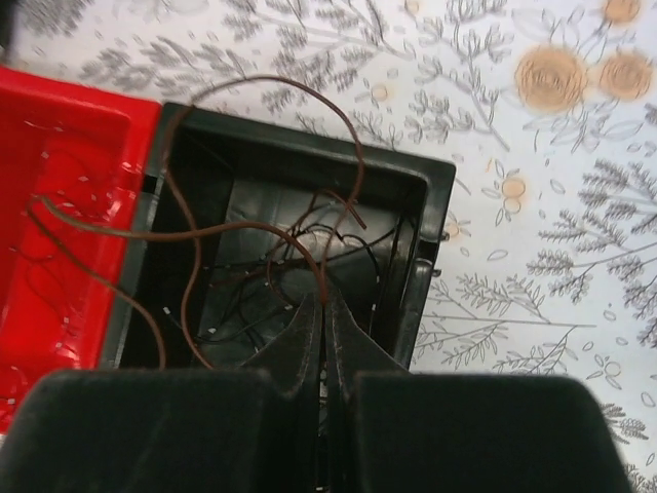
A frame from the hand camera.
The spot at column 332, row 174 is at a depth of 17.7 cm.
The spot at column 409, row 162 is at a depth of 15.4 cm.
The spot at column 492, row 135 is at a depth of 22.9 cm.
